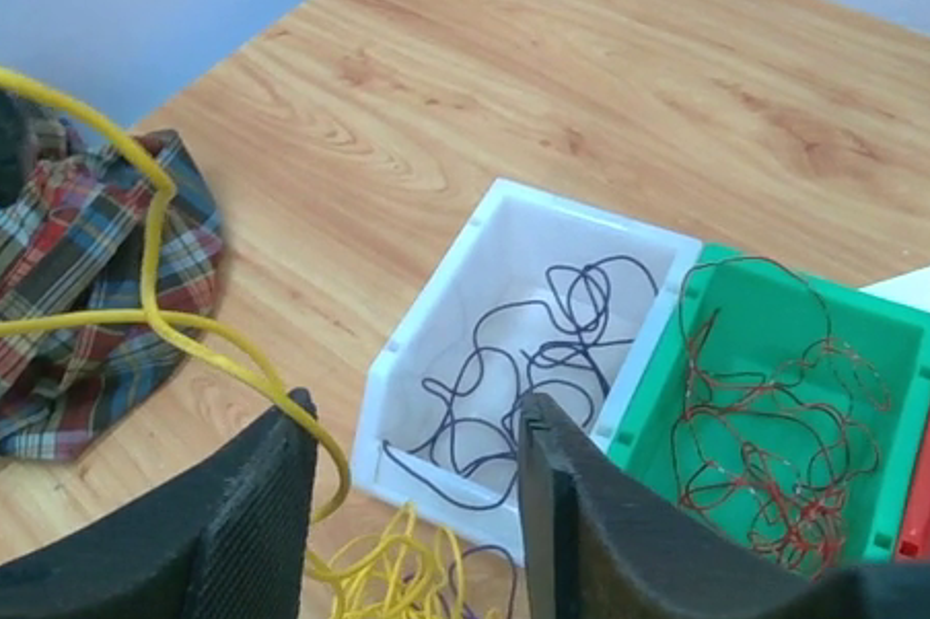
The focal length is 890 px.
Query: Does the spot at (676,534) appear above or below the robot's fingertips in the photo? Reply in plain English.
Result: The spot at (676,534) appears below the robot's fingertips in the photo.
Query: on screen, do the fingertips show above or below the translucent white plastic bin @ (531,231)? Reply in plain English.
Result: In the shot, the fingertips are below the translucent white plastic bin @ (531,231).
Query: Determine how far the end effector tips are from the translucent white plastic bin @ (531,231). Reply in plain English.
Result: approx 35.1 cm
